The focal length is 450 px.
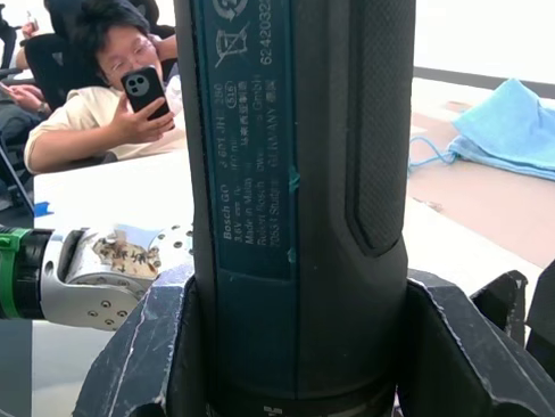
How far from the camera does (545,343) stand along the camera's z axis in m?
0.176

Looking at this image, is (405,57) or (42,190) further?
(42,190)

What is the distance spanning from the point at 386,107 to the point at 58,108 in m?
1.149

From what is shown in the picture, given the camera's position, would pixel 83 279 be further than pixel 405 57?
Yes

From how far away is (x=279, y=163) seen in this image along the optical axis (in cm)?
6.1

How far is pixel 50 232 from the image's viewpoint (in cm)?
26.7

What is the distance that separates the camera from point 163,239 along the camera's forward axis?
27.1cm

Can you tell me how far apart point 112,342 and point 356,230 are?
0.130 feet

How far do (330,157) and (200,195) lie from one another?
0.067 feet

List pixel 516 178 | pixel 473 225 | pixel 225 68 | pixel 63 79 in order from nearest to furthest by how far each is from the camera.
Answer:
pixel 225 68 < pixel 473 225 < pixel 516 178 < pixel 63 79

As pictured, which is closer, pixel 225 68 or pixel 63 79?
pixel 225 68

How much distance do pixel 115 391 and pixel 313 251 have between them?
33mm

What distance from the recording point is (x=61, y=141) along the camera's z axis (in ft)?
3.125

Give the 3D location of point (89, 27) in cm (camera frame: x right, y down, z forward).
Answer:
(-45.2, -43.4, 107.4)

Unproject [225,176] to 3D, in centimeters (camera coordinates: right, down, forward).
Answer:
(-0.7, -0.5, 6.5)

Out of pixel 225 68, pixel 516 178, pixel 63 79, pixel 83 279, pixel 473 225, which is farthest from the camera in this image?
pixel 63 79

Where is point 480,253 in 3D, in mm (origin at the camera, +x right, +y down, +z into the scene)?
(174, 39, 386)

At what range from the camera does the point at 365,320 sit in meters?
0.070

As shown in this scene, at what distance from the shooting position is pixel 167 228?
28.0 cm

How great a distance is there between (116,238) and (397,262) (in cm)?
22.3

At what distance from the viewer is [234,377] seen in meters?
0.075

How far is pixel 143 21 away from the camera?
109.0 cm

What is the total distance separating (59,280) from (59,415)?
79 mm
